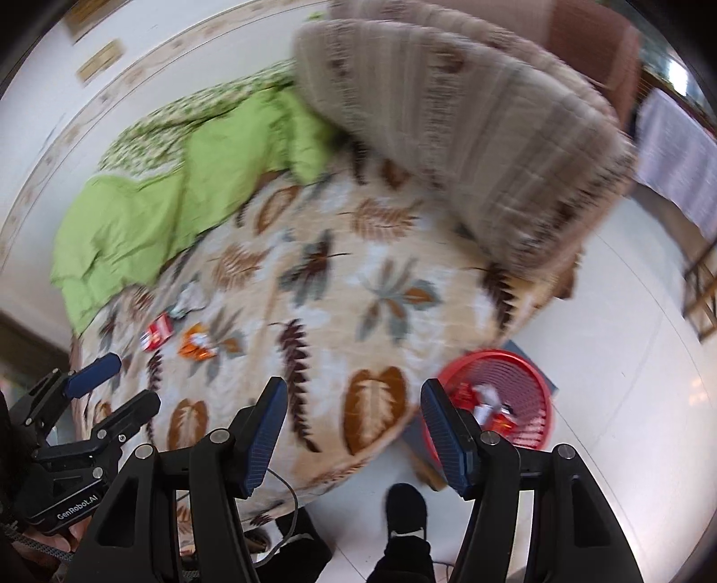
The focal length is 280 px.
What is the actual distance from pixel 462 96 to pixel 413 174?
28.7cm

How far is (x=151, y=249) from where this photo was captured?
0.598 meters

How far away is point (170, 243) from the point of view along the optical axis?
0.642 meters

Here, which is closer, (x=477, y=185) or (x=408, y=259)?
(x=477, y=185)

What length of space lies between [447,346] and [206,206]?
701 millimetres

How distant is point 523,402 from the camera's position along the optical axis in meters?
0.402

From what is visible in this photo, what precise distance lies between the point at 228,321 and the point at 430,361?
40.1cm

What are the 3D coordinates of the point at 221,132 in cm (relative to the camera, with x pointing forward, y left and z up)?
(59.0, 37.3, 49.8)

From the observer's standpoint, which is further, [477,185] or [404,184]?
[404,184]

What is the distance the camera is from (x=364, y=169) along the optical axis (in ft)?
2.147

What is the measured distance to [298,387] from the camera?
433mm

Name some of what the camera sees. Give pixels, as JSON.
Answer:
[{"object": "red mesh basket", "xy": [515, 372]}]

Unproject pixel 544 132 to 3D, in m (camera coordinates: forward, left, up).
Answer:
(0.216, -0.225, 0.209)

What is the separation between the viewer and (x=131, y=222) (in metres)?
0.540

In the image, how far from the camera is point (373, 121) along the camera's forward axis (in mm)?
490

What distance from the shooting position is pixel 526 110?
0.707 feet

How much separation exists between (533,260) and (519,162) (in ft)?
0.468

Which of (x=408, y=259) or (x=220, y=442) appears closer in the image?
(x=220, y=442)
